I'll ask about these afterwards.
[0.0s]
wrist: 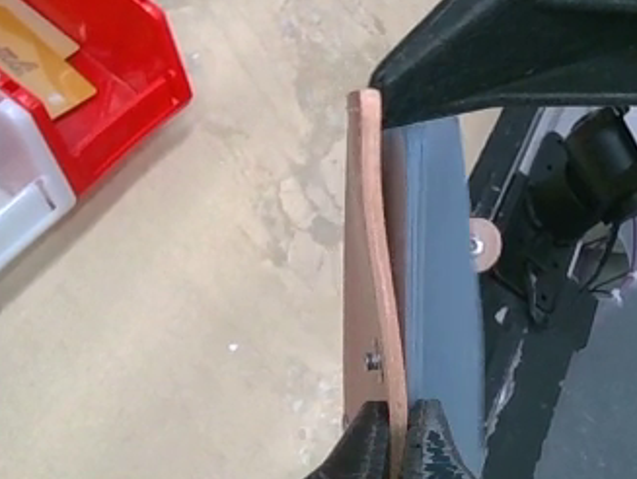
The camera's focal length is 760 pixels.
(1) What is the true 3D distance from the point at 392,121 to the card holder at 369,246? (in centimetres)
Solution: 2.4 cm
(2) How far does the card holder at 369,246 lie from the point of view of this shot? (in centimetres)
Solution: 13.4 cm
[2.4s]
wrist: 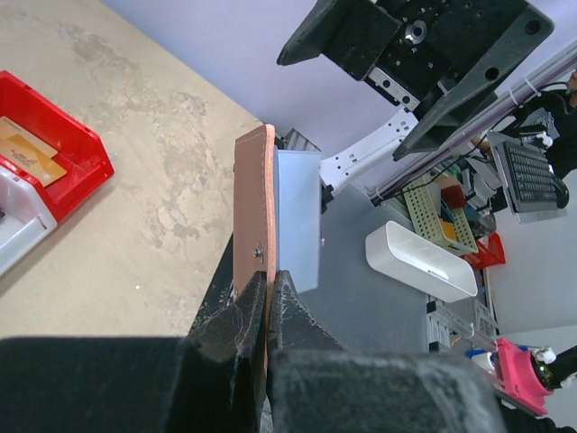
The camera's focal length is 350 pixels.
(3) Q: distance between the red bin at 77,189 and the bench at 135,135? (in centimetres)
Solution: 19.1 cm
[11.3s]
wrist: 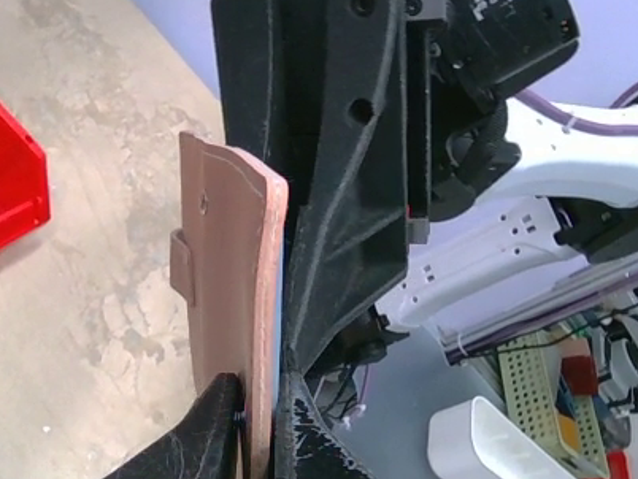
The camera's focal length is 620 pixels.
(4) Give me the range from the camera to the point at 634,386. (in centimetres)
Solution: 149.0 cm
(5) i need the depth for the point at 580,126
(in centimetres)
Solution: 41.9 cm
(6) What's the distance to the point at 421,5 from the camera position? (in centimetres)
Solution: 20.9 cm
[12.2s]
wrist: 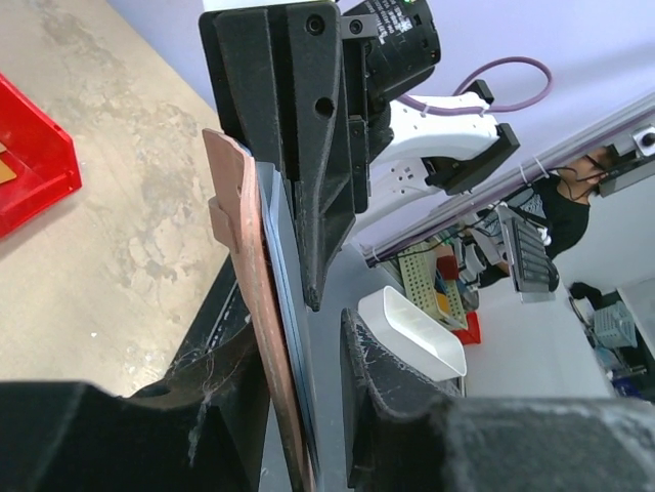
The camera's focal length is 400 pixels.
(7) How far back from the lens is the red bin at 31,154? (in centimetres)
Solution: 46.6 cm
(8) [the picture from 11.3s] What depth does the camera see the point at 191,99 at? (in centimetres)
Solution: 83.5 cm
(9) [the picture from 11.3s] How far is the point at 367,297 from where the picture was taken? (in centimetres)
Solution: 20.7 cm
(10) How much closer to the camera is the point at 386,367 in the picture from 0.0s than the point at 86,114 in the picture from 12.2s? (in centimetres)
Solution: 44.5 cm
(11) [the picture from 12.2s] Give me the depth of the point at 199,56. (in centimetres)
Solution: 79.6 cm
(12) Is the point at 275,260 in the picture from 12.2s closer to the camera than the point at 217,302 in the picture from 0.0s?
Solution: yes
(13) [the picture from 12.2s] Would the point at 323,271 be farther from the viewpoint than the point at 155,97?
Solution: no
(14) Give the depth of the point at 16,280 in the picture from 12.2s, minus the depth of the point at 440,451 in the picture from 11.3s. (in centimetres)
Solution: -40.3 cm
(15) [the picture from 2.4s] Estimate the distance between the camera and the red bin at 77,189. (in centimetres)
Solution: 48.2 cm
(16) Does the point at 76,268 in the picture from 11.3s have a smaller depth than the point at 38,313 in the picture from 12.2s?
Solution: no
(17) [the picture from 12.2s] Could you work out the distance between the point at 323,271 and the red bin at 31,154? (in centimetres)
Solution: 48.2 cm
